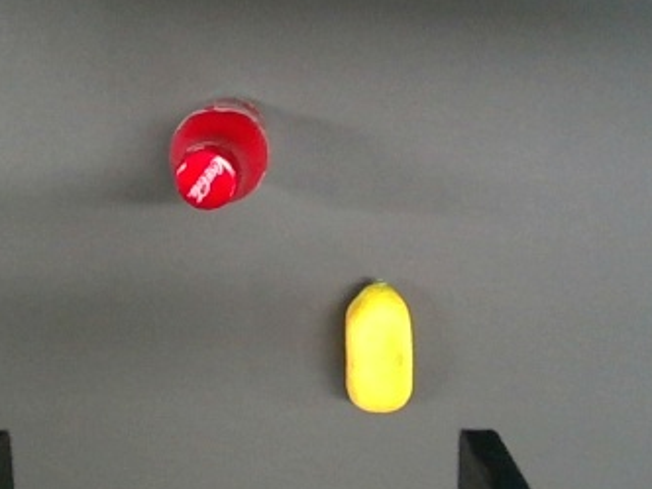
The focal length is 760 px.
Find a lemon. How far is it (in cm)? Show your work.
Location: (380, 344)
Edge pixels: (380, 281), (380, 413)
Size in pixels = 413 - 281 = 132 px
Real size ≈ 8.6 cm
Distance = focal length × real size / size in pixels = 760 × 8.6 / 132 = 49.5 cm
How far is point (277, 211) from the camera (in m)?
0.515
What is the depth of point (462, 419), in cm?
54.0
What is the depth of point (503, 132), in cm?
50.6
